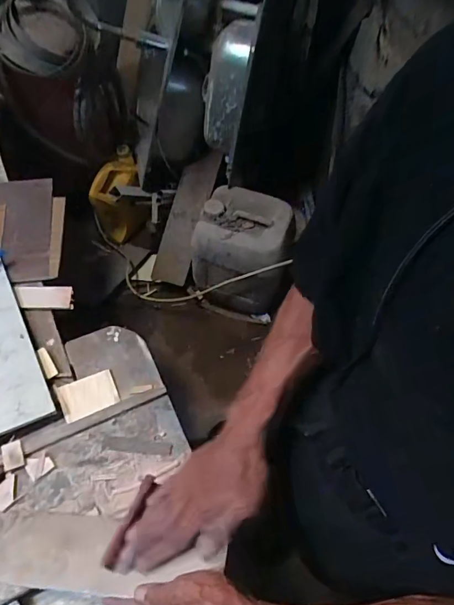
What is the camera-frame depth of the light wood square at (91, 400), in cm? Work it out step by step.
Edges: (60, 406), (116, 386)
Physical size parallel to the image plane: about 8.2 cm
Size in pixels = sqrt((116 - 60)^2 + (406 - 386)^2) = 59 px
Focal length: about 420 px
Distance = focal length * physical size / size in pixels = 420 * 8.2 / 59 = 58.4 cm
